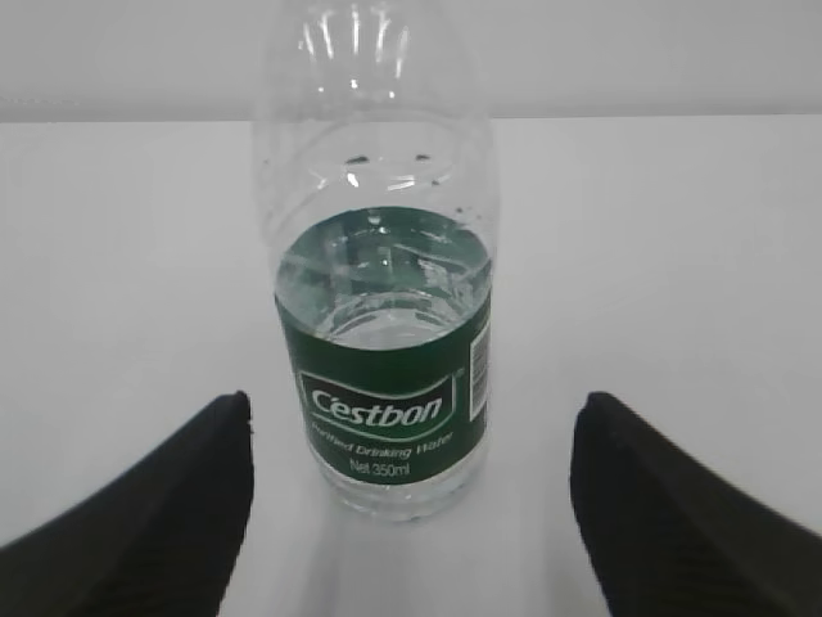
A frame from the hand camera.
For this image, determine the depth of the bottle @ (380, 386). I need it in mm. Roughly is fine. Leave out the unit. 154
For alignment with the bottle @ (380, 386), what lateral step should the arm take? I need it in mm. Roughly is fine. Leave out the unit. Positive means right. -6
